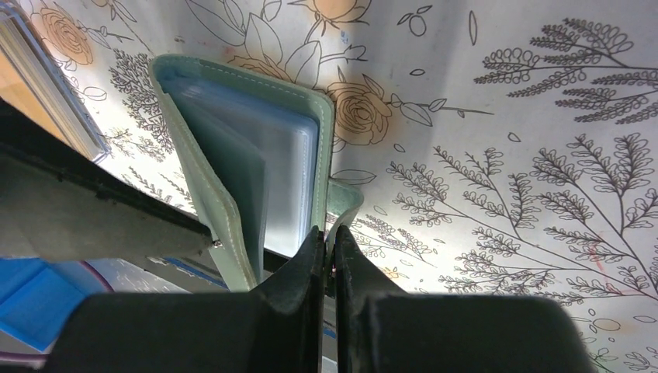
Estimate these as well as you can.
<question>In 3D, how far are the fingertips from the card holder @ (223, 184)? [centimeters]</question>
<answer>5.0 cm</answer>
